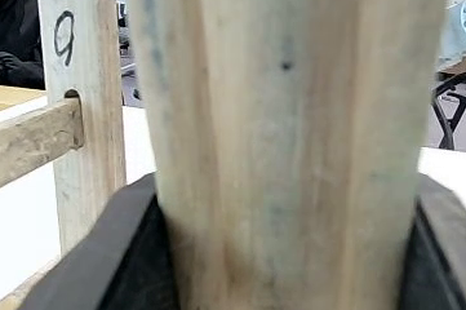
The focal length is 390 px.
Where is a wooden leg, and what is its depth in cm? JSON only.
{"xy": [80, 56], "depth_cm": 18.7}
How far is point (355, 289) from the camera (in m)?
0.072
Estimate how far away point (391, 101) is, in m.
0.059
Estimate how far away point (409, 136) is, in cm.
6.1
